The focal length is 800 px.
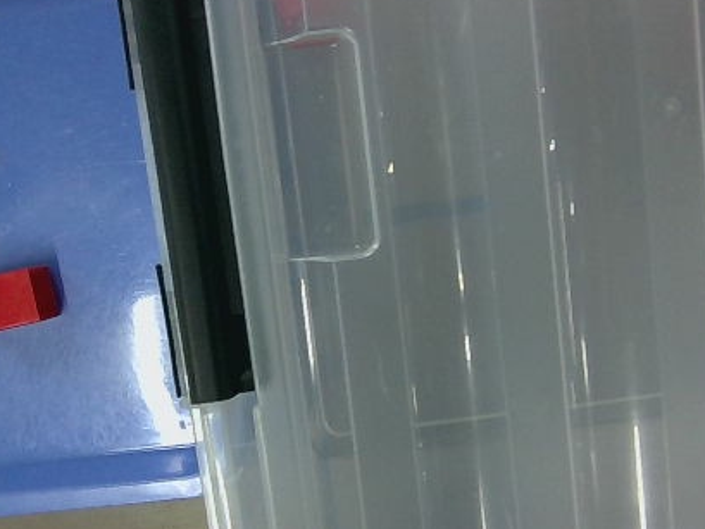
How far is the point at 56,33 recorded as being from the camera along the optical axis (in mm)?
467

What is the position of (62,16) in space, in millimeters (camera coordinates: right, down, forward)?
(-167, -143, 466)

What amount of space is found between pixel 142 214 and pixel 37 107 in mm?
86

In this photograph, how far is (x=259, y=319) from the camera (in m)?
0.299

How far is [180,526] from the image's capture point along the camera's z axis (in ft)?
1.603

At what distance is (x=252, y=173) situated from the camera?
295 millimetres

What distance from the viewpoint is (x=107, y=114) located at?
0.471m

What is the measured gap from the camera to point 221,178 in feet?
1.002

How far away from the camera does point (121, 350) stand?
48.0 centimetres

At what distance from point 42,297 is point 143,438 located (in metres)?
0.105

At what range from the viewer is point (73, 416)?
0.482 m

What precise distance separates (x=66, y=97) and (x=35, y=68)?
2.4 centimetres

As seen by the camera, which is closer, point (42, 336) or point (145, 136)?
point (145, 136)

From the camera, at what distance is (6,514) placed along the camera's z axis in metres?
0.465

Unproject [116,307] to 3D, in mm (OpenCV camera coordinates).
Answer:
(-142, 26, 479)

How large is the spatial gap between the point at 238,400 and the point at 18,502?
0.232m

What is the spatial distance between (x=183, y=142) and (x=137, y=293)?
7.87 inches

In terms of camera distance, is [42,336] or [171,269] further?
[42,336]

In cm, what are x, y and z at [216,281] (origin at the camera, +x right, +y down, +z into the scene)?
(-5.2, 0.7, 30.4)
